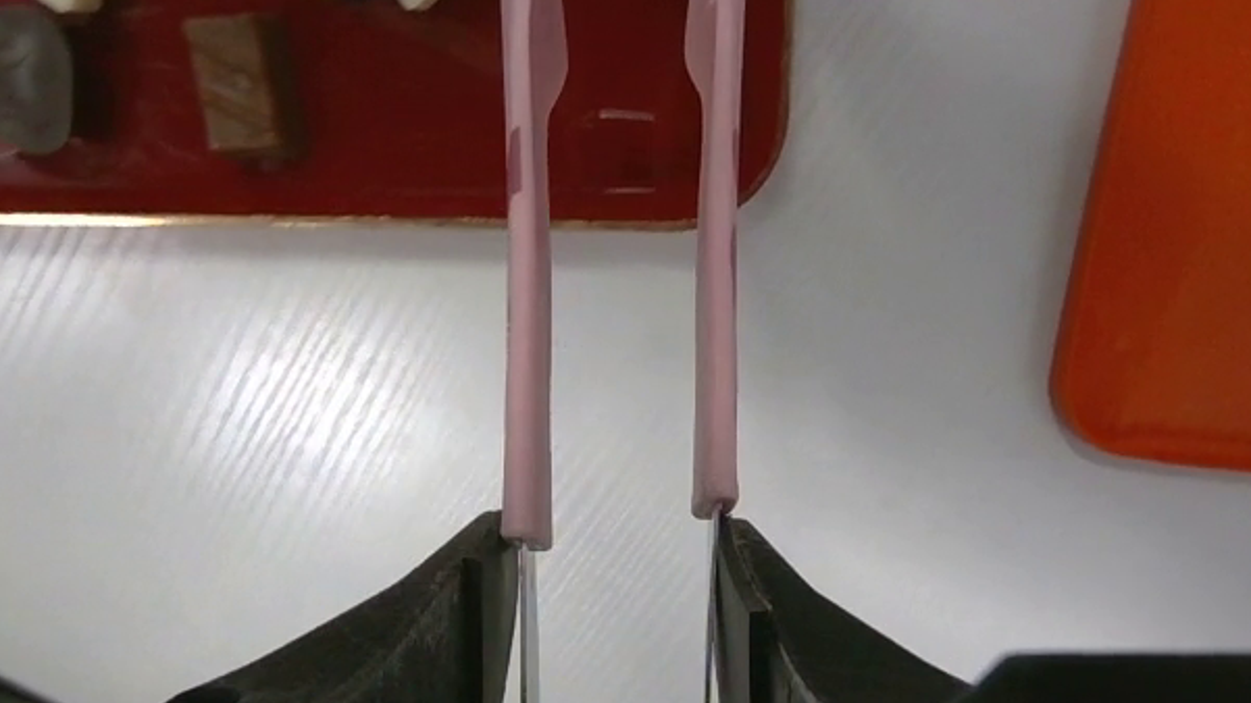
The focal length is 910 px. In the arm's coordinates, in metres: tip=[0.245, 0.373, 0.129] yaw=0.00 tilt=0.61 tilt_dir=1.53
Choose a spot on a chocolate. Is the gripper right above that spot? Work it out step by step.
Chocolate: at (238, 42)
Where the gripper would land: (620, 380)
Gap right in the image ≈ -0.094 m
Gap up in the image ≈ 0.090 m
Image right, in the arm's axes = (cos(yaw), sin(yaw)) = (cos(0.00), sin(0.00)) = (1.000, 0.000)
Image up, in the arm's axes = (-sin(yaw), cos(yaw)) = (0.000, 1.000)
Move = gap right × image right + gap up × image up = -0.094 × (1.000, 0.000) + 0.090 × (0.000, 1.000) = (-0.094, 0.090) m
Target = tip + move = (0.245, 0.373) + (-0.094, 0.090) = (0.151, 0.463) m
Distance to move = √((-0.094)² + 0.090²) = 0.130 m
Lined up (within 0.02 m)? 0.130 ≥ 0.02, so no
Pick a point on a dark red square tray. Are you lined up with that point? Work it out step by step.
Dark red square tray: at (396, 71)
Where the gripper would land: (620, 380)
Gap right in the image ≈ -0.059 m
Gap up in the image ≈ 0.085 m
Image right, in the arm's axes = (cos(yaw), sin(yaw)) = (cos(0.00), sin(0.00)) = (1.000, 0.000)
Image up, in the arm's axes = (-sin(yaw), cos(yaw)) = (0.000, 1.000)
Move = gap right × image right + gap up × image up = -0.059 × (1.000, 0.000) + 0.085 × (0.000, 1.000) = (-0.059, 0.085) m
Target = tip + move = (0.245, 0.373) + (-0.059, 0.085) = (0.186, 0.458) m
Distance to move = √((-0.059)² + 0.085²) = 0.103 m
Lined up (within 0.02 m)? 0.103 ≥ 0.02, so no
